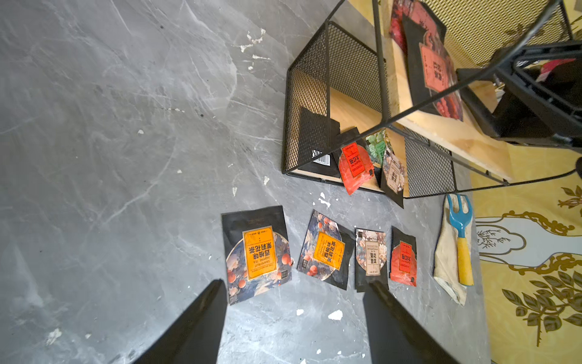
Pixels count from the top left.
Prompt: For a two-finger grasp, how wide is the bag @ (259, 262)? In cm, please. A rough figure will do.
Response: 8

